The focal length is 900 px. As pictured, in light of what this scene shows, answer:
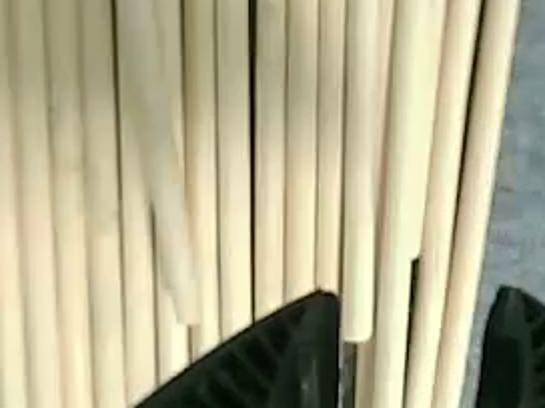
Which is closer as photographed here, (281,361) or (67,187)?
(281,361)

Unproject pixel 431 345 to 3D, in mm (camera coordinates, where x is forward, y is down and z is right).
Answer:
(169, 27, 30)

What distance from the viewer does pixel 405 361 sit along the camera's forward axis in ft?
0.56

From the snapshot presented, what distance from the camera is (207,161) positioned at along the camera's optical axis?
0.531ft

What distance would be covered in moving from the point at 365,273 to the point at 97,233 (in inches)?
1.89

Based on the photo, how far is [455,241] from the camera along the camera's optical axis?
168mm

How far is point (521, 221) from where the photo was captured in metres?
0.17

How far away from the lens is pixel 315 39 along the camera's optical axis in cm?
15.9

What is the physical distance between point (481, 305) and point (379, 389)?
0.084 feet

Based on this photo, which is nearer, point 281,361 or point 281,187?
point 281,361

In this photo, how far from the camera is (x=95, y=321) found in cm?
17.0

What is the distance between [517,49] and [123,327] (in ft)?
0.29

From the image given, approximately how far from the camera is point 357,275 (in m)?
0.17

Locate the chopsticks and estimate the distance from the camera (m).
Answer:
(219, 33), 0.159 m

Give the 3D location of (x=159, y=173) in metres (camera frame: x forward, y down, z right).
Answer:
(0.161, -0.005, -0.019)

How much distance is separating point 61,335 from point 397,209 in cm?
6.5

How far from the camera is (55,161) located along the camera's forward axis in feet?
0.54
